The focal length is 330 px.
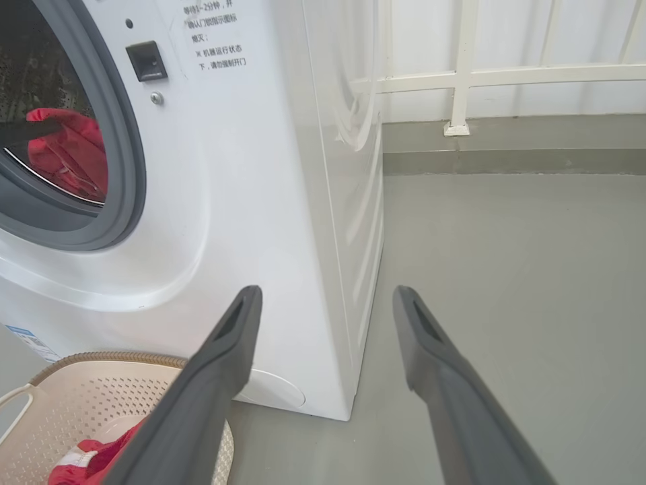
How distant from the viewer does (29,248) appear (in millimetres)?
367

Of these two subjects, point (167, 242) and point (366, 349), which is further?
point (366, 349)

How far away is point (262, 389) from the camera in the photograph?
40.7 cm

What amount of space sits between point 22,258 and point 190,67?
14.79 inches

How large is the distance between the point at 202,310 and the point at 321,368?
136mm

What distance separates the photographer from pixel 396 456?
0.40m

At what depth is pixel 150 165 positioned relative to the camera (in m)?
0.25

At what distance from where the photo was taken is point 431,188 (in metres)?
0.87

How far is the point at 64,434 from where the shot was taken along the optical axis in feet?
1.40

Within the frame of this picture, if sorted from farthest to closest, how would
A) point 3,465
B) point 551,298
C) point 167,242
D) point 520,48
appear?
point 520,48 > point 551,298 > point 3,465 > point 167,242

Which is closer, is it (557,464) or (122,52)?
(122,52)

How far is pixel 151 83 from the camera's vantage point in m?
0.20

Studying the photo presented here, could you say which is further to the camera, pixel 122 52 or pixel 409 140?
pixel 409 140

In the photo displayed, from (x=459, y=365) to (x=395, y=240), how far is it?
657 mm

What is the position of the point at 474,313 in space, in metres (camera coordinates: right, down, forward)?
(0.251, 0.119, 0.545)

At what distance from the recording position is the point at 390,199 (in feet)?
2.80

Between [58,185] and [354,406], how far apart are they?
471mm

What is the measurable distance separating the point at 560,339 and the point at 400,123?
73.9cm

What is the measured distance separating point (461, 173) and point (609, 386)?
605 mm

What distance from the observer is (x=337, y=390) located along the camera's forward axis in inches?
14.29

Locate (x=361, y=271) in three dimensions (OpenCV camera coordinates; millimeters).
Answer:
(51, 39, 429)

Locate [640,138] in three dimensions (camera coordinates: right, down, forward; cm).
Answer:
(79.1, -25.9, 79.4)

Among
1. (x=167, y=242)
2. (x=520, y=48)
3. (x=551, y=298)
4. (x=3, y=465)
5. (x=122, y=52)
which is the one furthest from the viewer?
(x=520, y=48)
